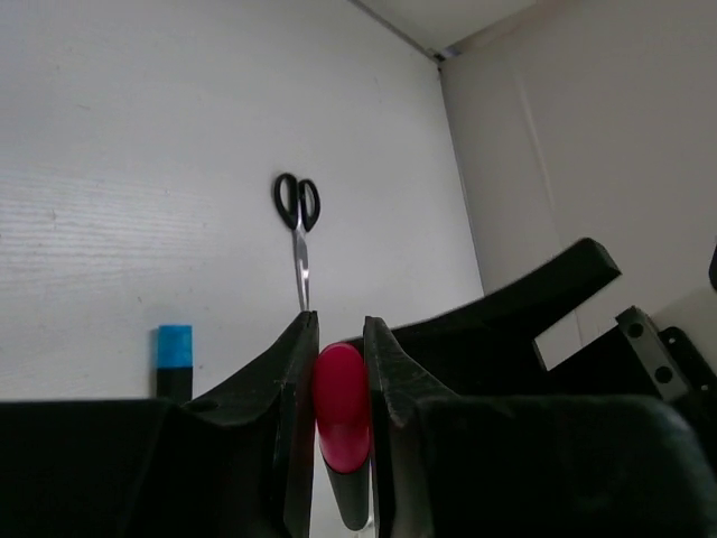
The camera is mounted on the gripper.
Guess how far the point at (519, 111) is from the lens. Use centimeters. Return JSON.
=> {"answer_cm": 89.7}
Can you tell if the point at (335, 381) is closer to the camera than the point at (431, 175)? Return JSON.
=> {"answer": true}
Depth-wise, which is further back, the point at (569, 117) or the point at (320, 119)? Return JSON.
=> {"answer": "point at (569, 117)"}
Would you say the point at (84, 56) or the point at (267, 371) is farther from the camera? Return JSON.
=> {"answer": "point at (84, 56)"}
